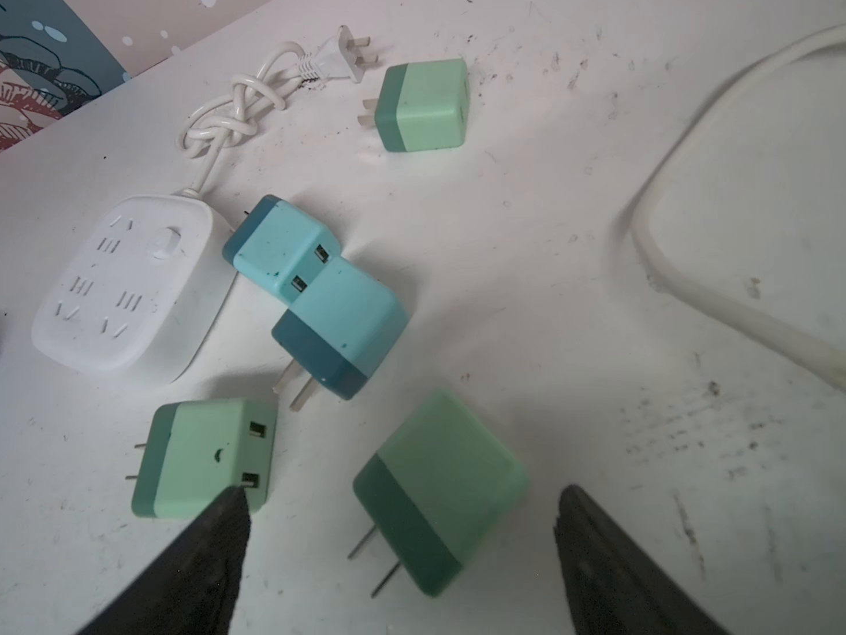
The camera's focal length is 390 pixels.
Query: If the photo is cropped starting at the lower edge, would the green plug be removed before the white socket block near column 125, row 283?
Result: yes
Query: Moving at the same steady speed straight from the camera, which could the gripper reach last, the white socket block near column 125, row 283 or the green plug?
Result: the white socket block
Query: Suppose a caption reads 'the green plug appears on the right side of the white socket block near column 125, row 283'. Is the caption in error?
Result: no
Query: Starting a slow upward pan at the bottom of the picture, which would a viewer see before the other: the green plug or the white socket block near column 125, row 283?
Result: the green plug
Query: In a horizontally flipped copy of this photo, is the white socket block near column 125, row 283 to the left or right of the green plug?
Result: right
